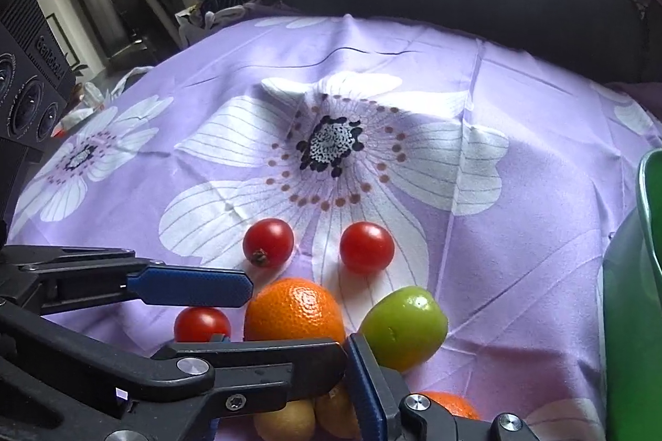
### I'm about to grab the red tomato at pixel (366, 245). How wide is it?
0.028 m

### Let me know the depth of the green fruit at pixel (404, 328).
0.119 m

### Who is nearer to the camera, the orange at pixel (290, 309) or the red tomato at pixel (366, 245)?
The orange

### Measure the straight-line distance from the orange at pixel (290, 309) to the red tomato at pixel (366, 245).
0.061 m

